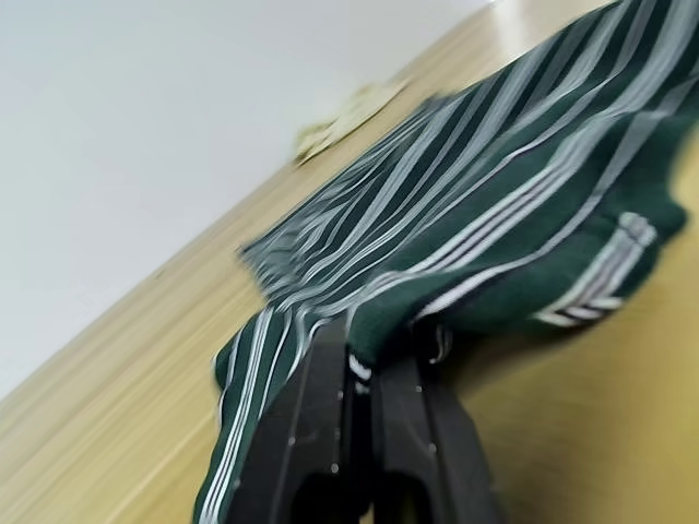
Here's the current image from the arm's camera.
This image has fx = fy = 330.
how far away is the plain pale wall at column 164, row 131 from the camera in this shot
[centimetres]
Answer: 51.0 cm
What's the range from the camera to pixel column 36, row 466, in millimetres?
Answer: 251 mm
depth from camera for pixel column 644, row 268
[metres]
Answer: 0.103 m
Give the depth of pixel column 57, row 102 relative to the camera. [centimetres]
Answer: 43.0 cm
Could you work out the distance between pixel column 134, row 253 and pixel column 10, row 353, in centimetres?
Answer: 21.3 cm
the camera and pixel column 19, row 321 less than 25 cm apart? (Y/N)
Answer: N
